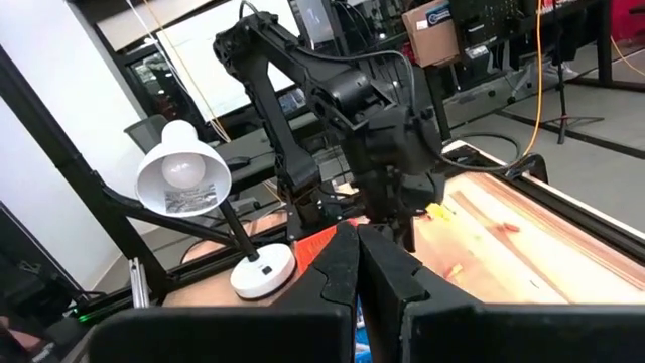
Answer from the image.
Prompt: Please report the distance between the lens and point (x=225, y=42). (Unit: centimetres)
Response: Somewhere near 52.2 centimetres.

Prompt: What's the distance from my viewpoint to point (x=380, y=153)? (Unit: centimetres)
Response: The depth is 37.6 centimetres.

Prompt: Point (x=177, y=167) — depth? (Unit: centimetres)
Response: Close to 47.1 centimetres.

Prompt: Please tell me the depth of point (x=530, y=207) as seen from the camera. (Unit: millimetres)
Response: About 522 millimetres from the camera.

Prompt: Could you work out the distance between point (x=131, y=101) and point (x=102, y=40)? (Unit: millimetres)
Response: The distance is about 605 millimetres.

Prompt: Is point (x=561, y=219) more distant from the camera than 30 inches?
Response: Nope

